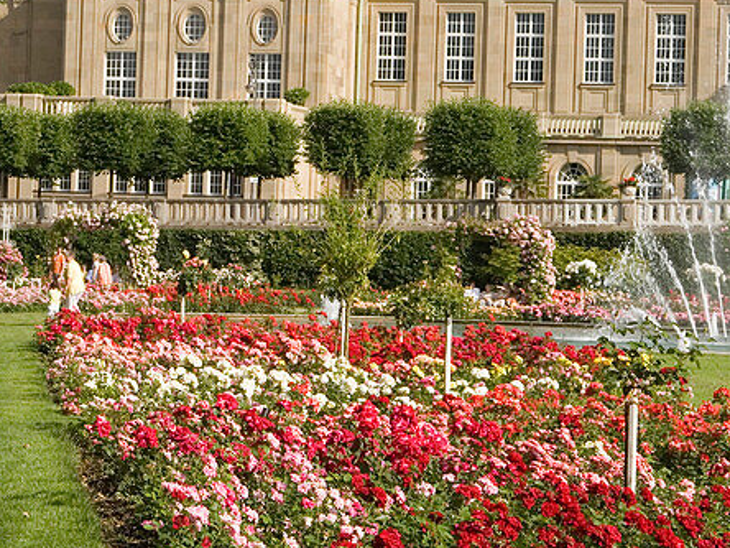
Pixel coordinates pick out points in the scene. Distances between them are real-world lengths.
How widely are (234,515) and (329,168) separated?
46.7 m

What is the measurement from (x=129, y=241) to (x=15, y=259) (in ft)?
13.5

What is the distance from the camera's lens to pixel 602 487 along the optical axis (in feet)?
39.0

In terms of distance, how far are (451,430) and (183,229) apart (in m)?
36.7

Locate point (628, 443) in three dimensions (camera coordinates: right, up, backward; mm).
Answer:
(1613, -1036, -12705)

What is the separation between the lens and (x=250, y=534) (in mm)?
10606

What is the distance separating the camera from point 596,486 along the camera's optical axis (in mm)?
12014

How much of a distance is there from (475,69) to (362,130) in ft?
44.0

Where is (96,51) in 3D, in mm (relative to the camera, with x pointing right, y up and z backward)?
(-8889, 7351, -69600)

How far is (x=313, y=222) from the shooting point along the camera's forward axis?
164 feet

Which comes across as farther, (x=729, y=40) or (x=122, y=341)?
(x=729, y=40)

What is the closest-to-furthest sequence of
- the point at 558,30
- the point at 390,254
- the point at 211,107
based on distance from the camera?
the point at 390,254, the point at 211,107, the point at 558,30

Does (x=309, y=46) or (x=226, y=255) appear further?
(x=309, y=46)

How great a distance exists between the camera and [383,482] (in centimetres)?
1263

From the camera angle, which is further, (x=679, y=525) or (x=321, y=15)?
(x=321, y=15)

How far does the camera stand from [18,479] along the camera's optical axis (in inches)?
564

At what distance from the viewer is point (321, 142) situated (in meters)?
57.7

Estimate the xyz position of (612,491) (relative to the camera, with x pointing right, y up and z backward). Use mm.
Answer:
(1400, -1228, -11761)

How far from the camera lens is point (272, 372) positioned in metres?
17.9

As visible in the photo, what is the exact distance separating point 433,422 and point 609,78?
5589 cm

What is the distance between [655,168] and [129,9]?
18.3 metres

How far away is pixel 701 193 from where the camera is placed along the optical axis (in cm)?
5826

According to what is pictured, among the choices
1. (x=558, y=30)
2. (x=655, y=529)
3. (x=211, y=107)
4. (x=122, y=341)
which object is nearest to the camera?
(x=655, y=529)
